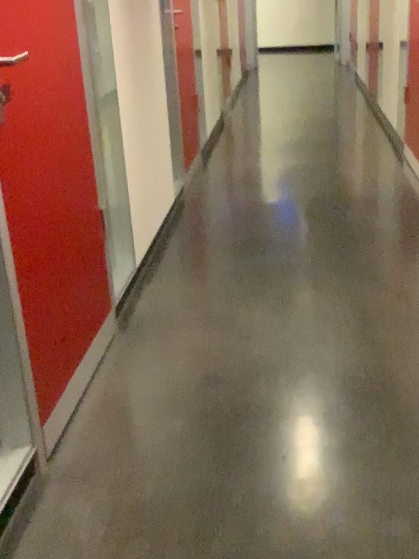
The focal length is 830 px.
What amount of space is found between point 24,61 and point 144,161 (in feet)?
5.89

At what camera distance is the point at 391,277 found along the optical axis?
11.8 feet

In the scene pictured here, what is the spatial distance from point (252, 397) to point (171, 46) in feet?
8.94

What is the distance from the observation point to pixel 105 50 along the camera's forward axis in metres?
3.30

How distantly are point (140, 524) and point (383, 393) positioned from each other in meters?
0.95

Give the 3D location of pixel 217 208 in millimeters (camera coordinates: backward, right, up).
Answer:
(-4837, 49, 410)

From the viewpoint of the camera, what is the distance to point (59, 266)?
2526 mm

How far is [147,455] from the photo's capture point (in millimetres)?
2323

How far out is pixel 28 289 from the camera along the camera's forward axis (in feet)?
7.32

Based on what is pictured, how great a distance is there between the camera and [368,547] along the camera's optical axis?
1863 millimetres

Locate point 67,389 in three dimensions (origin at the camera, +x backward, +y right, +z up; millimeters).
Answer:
(-2598, -445, -345)

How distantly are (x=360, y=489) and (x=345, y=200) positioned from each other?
3.01m

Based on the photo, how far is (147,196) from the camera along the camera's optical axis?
4151 millimetres

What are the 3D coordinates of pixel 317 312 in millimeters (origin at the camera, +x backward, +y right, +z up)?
(-3257, 430, -130)

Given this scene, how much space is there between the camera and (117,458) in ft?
7.59

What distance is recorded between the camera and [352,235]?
423 centimetres
